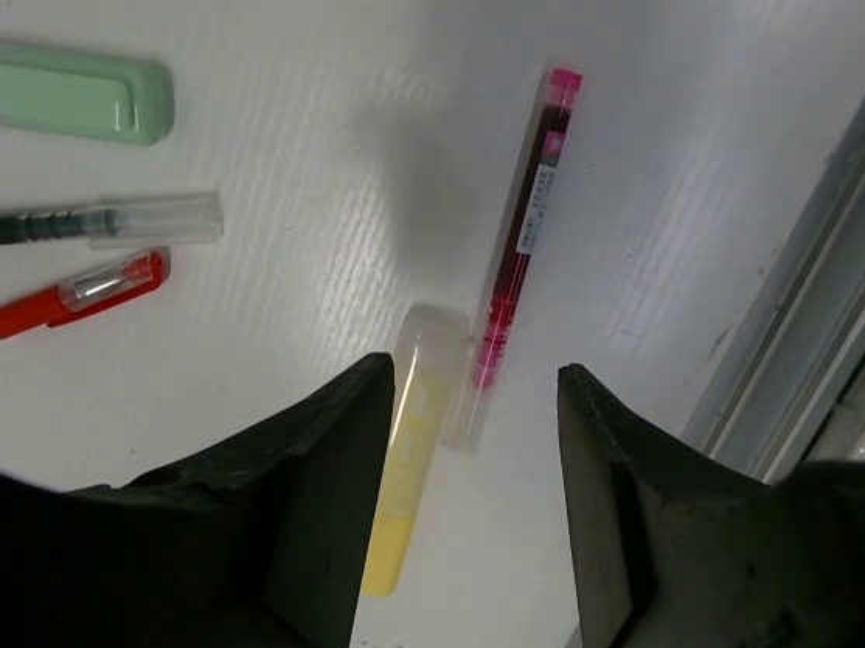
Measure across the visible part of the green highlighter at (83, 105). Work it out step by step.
True span: about 2.6 cm
Edge pixels: (79, 136), (91, 52)
Span in the image = sqrt((91 - 79)^2 + (136 - 52)^2) = 85 px
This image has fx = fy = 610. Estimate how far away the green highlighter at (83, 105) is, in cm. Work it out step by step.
Depth = focal length * true span / span in the image = 610 * 2.6 / 85 = 18.7 cm
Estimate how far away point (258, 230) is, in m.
0.204
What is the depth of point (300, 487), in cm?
8.4
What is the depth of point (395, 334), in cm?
22.0
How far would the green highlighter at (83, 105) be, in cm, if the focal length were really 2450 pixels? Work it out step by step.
Depth = focal length * true span / span in the image = 2450 * 2.6 / 85 = 74.9 cm
